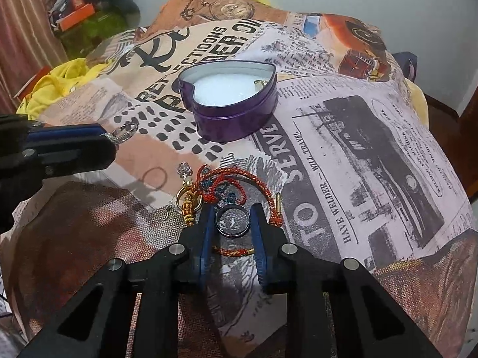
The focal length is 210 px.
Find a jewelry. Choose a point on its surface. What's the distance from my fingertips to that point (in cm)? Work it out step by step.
Where the fingertips would meet: at (230, 216), depth ≈ 12.9 cm
Jewelry: at (227, 231), depth ≈ 11.8 cm
Ahead = object depth - fingertip depth = 11.8 - 12.9 = -1.1 cm
Right of the fingertips ≈ -0.2 cm
Down from the fingertips ≈ 0.6 cm
Straight-line distance = √(ahead² + right² + down²) = √((-1.1)² + (-0.2)² + 0.6²) = 1.3 cm
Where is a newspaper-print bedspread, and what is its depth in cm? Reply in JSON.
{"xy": [368, 187], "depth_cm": 12.1}
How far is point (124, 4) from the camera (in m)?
1.088
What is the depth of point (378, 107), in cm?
18.1
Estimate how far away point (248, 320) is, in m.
0.078
